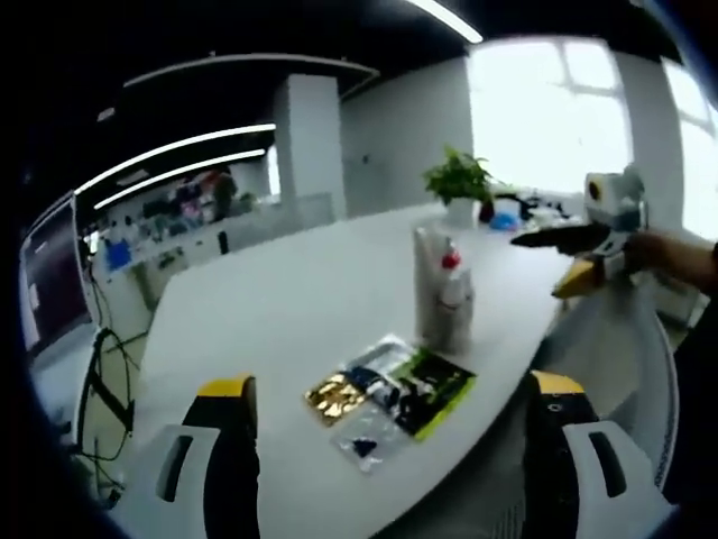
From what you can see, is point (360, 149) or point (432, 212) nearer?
point (432, 212)

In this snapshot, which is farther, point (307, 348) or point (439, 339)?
point (307, 348)

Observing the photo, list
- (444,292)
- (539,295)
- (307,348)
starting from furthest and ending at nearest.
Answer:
(539,295) > (307,348) > (444,292)

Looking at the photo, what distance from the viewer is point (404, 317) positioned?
42.3cm

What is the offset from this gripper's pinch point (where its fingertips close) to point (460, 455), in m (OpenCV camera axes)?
(0.082, 0.129, 0.056)

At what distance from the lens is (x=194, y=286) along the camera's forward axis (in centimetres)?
62.8

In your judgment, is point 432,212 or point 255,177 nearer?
point 432,212

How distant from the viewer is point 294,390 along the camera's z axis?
0.912ft

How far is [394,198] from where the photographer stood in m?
3.007

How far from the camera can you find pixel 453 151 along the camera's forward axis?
1.042 meters

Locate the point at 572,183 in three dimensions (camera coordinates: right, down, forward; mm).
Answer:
(1659, -805, 1454)

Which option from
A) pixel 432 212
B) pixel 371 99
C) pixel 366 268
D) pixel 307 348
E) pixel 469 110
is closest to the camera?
pixel 307 348

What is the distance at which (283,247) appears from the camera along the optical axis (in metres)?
0.941

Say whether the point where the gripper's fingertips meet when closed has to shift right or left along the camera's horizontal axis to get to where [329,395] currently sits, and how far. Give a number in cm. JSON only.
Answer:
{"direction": "left", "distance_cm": 6.3}

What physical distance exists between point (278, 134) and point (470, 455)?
3.187 m

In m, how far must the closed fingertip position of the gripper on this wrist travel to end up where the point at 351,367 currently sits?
0.208

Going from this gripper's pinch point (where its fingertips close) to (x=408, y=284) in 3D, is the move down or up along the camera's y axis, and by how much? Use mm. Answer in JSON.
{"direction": "up", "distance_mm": 32}

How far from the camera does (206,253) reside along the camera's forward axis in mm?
1789

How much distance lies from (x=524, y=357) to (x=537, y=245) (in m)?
0.162

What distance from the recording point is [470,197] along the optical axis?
3.285ft

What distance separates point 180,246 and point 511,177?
318.4 centimetres

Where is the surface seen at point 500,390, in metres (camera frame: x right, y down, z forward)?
(0.150, 0.143, 0.249)

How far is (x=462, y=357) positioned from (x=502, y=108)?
235.8 cm

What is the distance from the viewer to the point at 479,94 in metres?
1.682

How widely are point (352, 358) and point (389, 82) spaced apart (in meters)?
3.225

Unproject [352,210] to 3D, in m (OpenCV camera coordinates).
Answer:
(-0.442, -1.019, 3.580)

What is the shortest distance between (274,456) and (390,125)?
3187 mm
